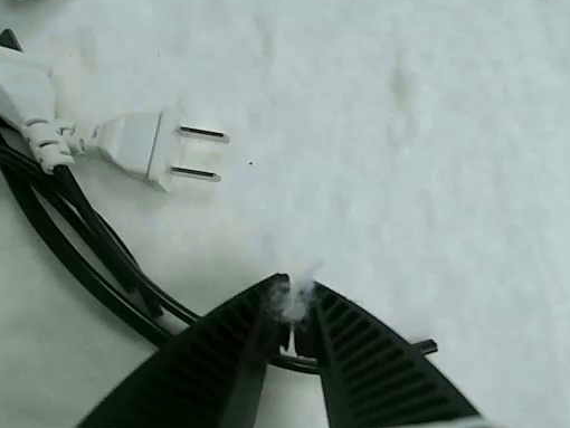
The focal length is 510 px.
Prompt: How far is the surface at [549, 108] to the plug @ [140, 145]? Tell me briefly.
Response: About 128 mm apart.

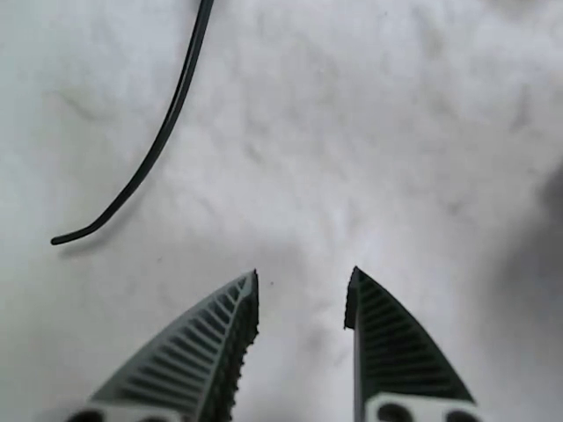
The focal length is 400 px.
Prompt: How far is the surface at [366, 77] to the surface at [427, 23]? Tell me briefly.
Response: About 25 mm apart.

